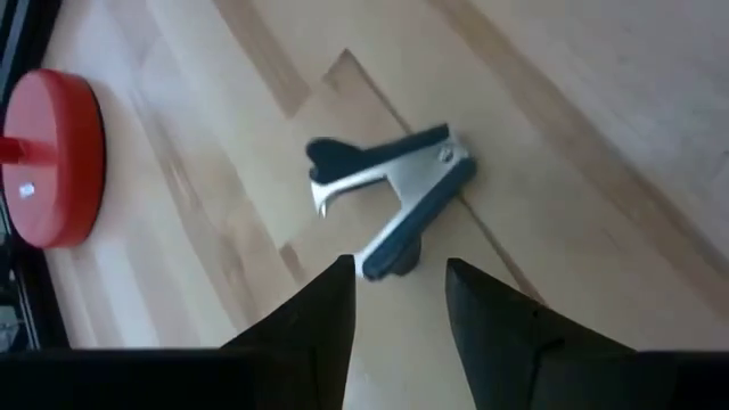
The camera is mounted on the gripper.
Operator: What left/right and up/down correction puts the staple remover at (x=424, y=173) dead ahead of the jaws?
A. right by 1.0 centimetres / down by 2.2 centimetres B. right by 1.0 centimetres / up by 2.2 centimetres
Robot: B.
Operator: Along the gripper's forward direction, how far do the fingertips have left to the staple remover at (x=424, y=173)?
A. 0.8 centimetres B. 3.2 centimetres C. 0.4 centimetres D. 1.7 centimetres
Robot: B.
